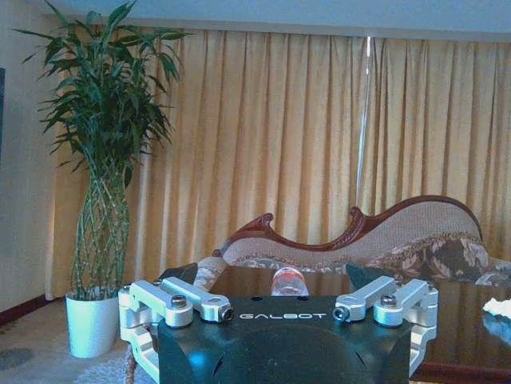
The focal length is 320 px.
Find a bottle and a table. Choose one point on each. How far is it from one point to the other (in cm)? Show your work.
Bottle: pixel (289, 282), depth ≈ 55.9 cm
Table: pixel (447, 320), depth ≈ 56.3 cm
Offset in the image plane ≈ 29.5 cm
Depth offset = 56.3 − 55.9 = 0.4 cm
Total distance = √(offset in the image plane² + depth offset²) = √(29.5² + 0.4²) = 29.5 cm
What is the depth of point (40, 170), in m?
2.433
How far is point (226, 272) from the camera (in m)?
0.803
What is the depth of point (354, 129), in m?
2.522
